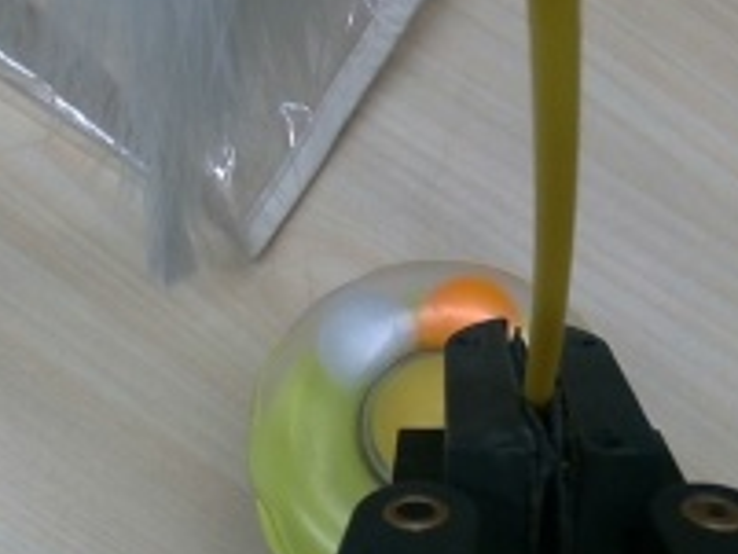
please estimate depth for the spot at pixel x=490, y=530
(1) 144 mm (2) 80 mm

2

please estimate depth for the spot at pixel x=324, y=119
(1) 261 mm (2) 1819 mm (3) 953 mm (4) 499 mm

1

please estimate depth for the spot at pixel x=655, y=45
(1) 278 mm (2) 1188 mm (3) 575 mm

1

